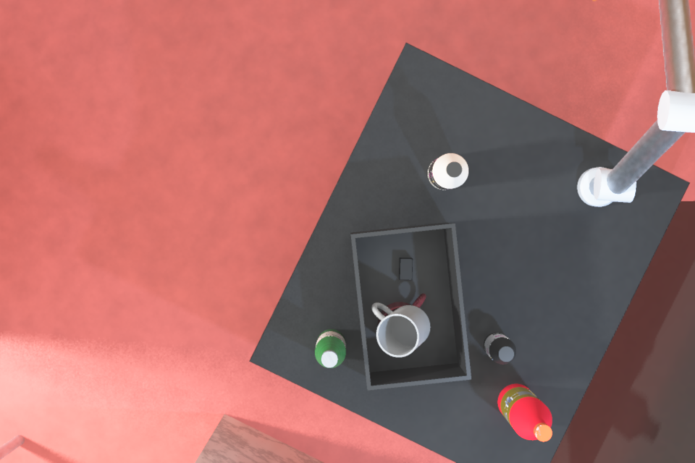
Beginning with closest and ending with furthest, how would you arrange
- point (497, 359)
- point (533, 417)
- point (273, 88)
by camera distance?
point (533, 417)
point (497, 359)
point (273, 88)

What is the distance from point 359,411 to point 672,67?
0.955m

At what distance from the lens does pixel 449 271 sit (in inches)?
82.44

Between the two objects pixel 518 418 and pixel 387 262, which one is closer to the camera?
pixel 518 418

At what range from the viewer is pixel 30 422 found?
2.760 meters

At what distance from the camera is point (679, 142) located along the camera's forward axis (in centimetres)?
274.7

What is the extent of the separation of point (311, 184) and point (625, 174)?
1.070 m

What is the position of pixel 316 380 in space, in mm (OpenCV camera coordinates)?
(-65, 309, 2141)

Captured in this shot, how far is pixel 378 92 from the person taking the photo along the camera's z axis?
274.4cm

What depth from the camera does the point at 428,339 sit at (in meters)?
2.137

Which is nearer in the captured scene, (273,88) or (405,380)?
(405,380)

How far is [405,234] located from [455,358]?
0.278 metres

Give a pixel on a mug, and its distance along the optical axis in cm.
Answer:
(401, 329), 204.2 cm

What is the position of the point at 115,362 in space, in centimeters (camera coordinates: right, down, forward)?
(-62.0, 34.9, 275.7)

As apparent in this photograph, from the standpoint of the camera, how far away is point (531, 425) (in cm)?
188.3

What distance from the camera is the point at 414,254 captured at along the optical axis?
213.3 centimetres

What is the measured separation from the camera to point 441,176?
1.971 m

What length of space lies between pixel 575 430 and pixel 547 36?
1035 millimetres
